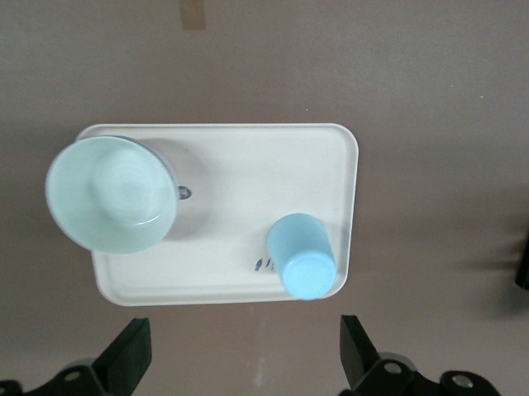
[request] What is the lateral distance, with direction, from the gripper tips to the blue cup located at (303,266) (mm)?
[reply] 45 mm to the right to line up with the blue cup located at (303,266).
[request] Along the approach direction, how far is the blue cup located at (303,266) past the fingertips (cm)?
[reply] 13.9 cm.
